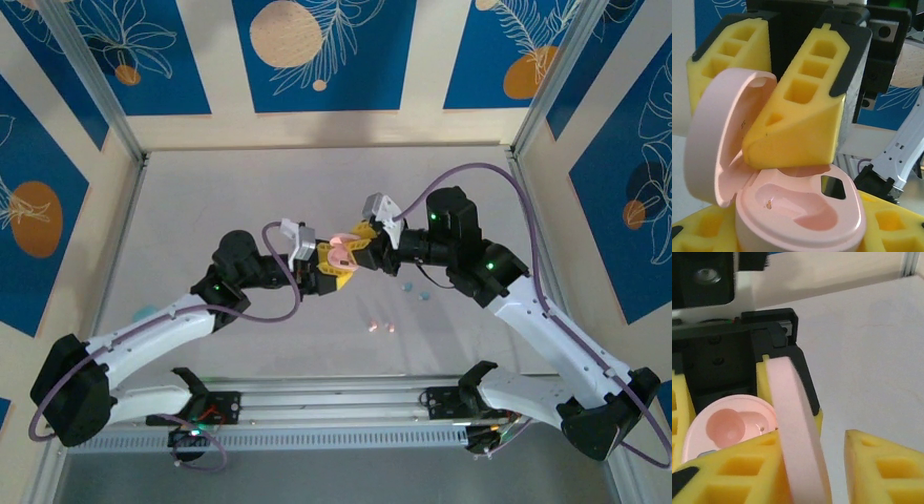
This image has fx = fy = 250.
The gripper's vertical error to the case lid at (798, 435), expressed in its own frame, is 1.0 inches up.
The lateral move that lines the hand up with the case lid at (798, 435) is 0.2 inches to the left.
